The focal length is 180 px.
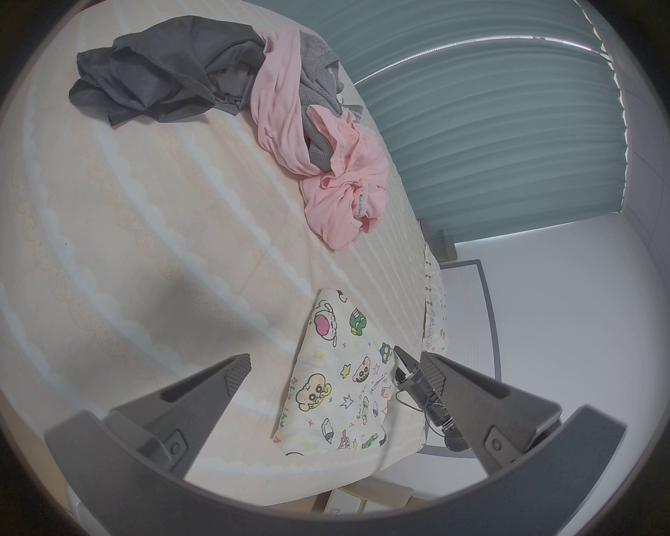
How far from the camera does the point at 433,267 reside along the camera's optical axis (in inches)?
44.40

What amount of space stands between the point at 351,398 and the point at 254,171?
0.346 meters

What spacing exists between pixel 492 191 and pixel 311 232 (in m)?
1.698

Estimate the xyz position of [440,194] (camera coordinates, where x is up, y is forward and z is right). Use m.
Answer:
(0.627, 1.339, 0.902)

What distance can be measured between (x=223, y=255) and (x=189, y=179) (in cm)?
8.6

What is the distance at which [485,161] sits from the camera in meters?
0.993

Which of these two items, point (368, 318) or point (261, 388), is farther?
point (368, 318)

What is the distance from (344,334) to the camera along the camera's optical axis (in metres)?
0.257

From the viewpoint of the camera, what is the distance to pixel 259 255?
0.200 meters

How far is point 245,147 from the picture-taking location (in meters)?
0.196

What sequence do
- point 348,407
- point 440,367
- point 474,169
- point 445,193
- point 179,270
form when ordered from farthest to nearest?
point 445,193 > point 474,169 > point 348,407 > point 179,270 > point 440,367

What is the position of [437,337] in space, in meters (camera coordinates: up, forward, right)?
(-0.360, 0.825, 0.533)

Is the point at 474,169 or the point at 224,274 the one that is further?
the point at 474,169

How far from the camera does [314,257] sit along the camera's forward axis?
27.9 cm

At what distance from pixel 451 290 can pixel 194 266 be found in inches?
63.58

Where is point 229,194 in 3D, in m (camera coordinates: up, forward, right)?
(0.081, 0.176, -0.115)

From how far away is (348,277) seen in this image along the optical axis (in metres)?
0.345

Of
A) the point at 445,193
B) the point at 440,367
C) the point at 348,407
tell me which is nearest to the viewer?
the point at 440,367

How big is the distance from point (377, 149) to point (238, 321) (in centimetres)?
31.0

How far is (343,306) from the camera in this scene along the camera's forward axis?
0.264 meters

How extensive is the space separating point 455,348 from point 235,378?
4.474 feet

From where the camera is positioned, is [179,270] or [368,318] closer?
[179,270]

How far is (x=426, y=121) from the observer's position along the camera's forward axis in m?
0.954
